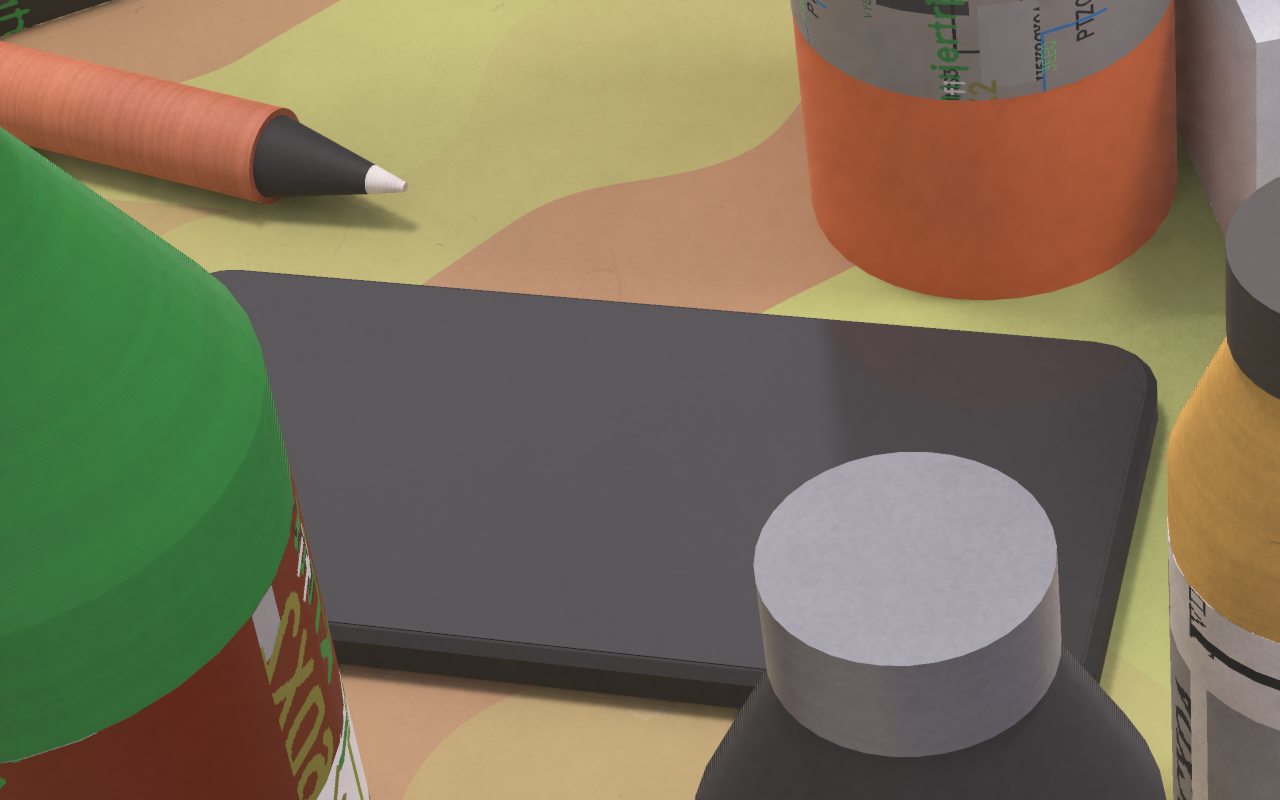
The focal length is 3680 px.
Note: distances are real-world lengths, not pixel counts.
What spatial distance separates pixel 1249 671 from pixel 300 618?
0.115 m

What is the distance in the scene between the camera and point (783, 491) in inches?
21.43

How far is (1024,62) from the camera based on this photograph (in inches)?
21.74

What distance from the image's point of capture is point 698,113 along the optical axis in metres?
0.627

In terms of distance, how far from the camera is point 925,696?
0.356 metres

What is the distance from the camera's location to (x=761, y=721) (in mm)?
377

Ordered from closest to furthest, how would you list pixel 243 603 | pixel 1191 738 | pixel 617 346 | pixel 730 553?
pixel 243 603, pixel 1191 738, pixel 730 553, pixel 617 346

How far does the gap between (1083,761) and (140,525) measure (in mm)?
99

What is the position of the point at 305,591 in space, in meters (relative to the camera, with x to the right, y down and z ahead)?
(-0.037, 0.021, 0.412)

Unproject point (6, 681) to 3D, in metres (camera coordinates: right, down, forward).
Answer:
(-0.065, 0.029, 0.377)

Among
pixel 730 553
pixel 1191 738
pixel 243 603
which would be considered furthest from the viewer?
pixel 730 553

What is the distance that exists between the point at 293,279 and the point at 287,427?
1.40 inches

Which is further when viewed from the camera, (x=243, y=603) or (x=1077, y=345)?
(x=1077, y=345)

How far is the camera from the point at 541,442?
0.558 meters

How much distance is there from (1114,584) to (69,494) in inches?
7.76

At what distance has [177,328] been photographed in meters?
0.388

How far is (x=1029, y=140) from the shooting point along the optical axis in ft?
1.845

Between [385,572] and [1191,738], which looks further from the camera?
[385,572]

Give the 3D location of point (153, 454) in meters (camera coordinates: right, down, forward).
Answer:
(-0.050, 0.006, 0.380)

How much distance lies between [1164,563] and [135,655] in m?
0.200

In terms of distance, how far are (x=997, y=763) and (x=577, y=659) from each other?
0.542 feet

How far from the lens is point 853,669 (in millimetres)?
355
